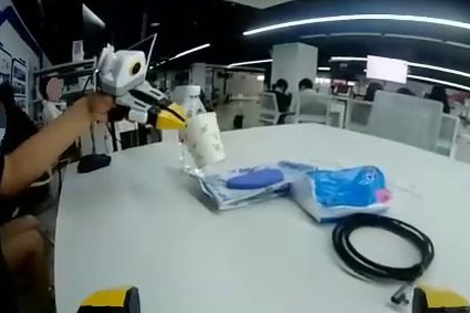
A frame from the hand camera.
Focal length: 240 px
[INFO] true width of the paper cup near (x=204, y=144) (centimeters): 6.0
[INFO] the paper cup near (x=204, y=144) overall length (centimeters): 8.6
